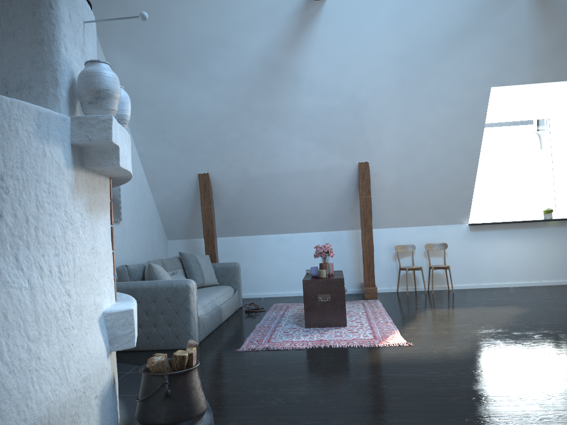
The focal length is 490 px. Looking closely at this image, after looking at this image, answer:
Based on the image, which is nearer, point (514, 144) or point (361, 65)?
point (361, 65)

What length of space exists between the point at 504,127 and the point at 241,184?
883cm

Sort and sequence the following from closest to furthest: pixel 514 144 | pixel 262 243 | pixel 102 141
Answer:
pixel 102 141
pixel 262 243
pixel 514 144

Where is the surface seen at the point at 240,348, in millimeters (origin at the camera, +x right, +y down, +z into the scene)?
(-381, 1190, 4299)

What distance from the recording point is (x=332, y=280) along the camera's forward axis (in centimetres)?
499

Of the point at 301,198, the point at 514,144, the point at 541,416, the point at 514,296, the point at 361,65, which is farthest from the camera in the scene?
the point at 514,144

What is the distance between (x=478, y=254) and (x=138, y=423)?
19.1 feet

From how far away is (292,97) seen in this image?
608 centimetres

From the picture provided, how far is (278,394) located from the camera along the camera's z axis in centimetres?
303

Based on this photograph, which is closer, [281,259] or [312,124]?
[312,124]

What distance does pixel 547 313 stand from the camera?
5.07 meters

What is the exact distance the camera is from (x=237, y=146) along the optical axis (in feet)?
21.5

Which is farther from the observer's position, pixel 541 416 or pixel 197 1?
pixel 197 1

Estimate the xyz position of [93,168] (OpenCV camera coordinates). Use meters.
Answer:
(-0.94, -0.22, 2.43)

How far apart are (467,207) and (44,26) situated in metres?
6.13

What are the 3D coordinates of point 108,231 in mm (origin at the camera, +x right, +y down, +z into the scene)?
(-968, 103, 2714)

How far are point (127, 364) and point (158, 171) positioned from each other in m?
3.45

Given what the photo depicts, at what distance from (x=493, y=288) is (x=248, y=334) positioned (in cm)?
404

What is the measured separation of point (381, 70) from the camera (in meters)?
5.82

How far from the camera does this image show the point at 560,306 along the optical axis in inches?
212

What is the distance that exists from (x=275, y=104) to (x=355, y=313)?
2.73 m

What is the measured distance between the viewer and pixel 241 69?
5.88 metres

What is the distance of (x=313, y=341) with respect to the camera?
4386 mm
